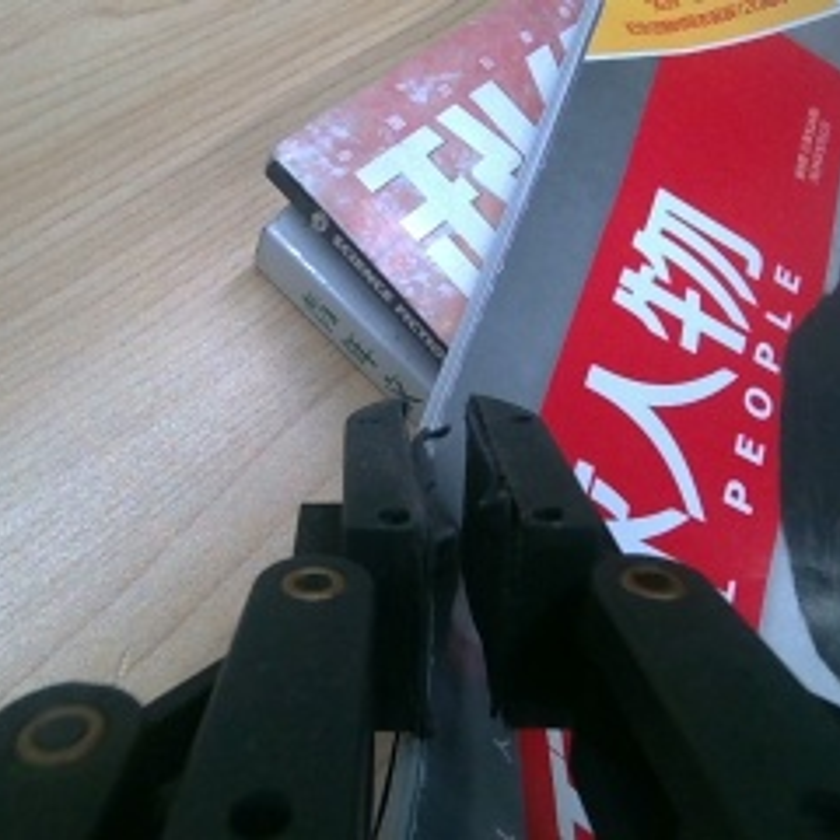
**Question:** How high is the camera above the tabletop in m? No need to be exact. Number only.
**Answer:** 0.15

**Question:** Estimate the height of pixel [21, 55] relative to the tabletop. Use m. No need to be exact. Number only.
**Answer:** 0.00

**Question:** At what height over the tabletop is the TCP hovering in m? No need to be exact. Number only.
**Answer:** 0.04

